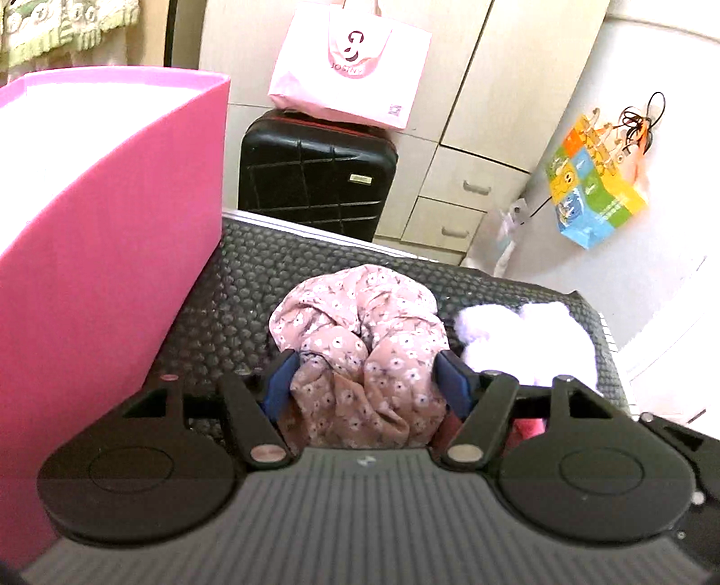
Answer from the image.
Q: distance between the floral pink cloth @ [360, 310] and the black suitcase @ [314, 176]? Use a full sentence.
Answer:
From the floral pink cloth @ [360, 310] to the black suitcase @ [314, 176] it is 61.6 centimetres.
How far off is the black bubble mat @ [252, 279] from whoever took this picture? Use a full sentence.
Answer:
The black bubble mat @ [252, 279] has a depth from the camera of 20.2 centimetres.
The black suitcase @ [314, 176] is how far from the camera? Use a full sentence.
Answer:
The depth of the black suitcase @ [314, 176] is 71.2 centimetres.
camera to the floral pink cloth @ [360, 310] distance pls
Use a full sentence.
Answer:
In camera coordinates, the floral pink cloth @ [360, 310] has a depth of 15.5 centimetres.
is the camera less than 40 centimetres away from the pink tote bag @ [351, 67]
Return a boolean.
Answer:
false
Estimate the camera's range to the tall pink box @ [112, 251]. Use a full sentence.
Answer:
The depth at the tall pink box @ [112, 251] is 9.3 centimetres.
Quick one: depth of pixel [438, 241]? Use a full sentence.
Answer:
The range from the camera to pixel [438, 241] is 119.2 centimetres.
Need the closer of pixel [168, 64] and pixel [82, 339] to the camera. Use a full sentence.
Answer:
Out of pixel [168, 64] and pixel [82, 339], closest to the camera is pixel [82, 339].
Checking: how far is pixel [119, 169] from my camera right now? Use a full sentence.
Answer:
The camera sees pixel [119, 169] at a depth of 8.3 centimetres.
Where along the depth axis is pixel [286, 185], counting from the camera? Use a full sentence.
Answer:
From the look of it, pixel [286, 185] is 72.3 centimetres from the camera.
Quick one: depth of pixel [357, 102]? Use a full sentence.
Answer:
Looking through the camera, pixel [357, 102] is about 66.8 centimetres away.
